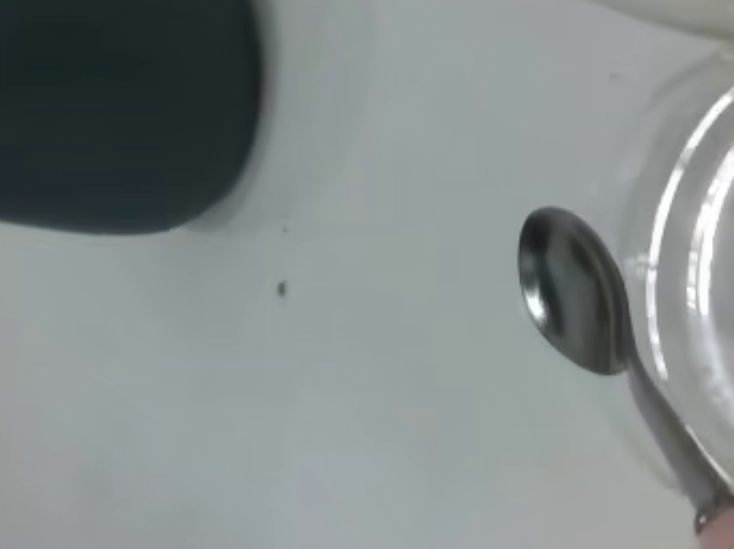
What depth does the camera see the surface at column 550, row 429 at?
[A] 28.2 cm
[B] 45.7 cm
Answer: A
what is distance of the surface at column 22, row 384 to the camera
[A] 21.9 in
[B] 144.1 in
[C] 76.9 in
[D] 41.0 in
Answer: A
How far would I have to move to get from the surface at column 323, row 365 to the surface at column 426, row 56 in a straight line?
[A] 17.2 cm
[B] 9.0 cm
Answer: B
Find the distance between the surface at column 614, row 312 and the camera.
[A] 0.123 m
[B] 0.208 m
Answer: B
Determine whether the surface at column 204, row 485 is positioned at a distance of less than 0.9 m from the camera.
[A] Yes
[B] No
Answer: A
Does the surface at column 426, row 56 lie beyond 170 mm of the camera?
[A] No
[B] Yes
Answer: B
